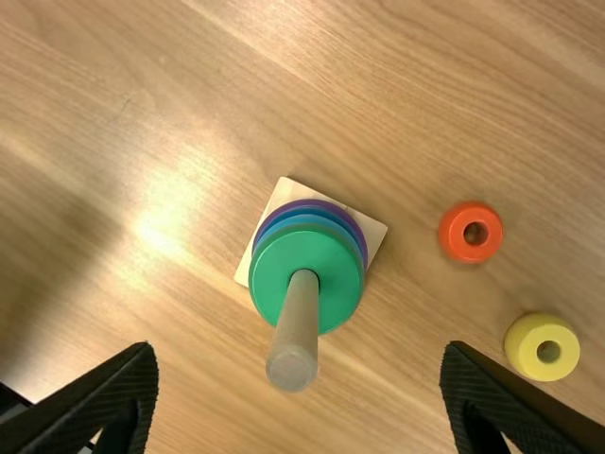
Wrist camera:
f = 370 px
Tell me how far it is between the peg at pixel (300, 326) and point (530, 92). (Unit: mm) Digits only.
256

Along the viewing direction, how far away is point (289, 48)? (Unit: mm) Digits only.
265

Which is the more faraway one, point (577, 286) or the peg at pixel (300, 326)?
point (577, 286)

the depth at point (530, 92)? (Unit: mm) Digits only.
259

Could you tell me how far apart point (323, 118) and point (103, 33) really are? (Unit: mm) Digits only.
176

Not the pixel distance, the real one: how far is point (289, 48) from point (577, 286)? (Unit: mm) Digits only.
277

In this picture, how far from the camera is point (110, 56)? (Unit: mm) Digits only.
272

